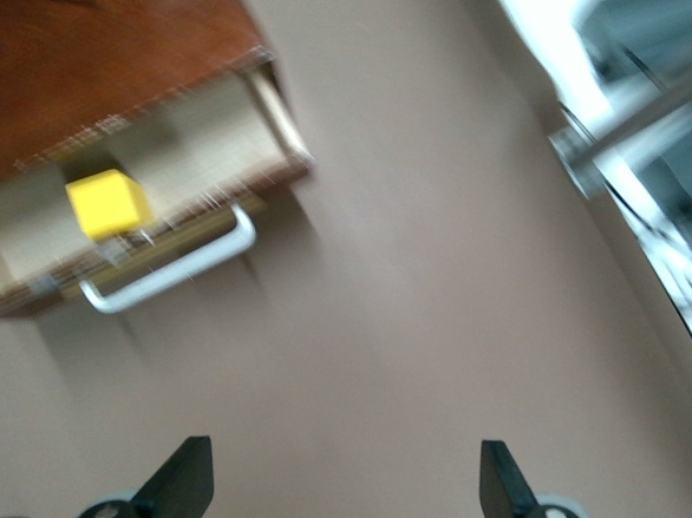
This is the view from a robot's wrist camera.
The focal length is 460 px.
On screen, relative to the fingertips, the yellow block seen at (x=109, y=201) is higher.
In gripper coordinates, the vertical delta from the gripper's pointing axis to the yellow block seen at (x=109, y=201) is 10.6 cm up.
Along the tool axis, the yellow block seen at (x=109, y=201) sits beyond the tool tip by 26.2 cm.
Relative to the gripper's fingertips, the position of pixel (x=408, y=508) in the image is lower.
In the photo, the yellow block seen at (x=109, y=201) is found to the left of the gripper.
